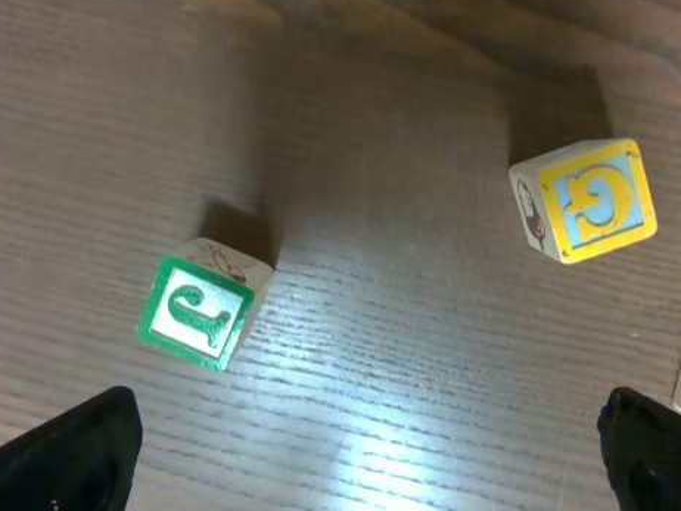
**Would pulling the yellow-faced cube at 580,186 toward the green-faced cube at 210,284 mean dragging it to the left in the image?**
yes

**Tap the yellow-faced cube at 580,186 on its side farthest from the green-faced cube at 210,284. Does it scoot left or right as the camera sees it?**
left

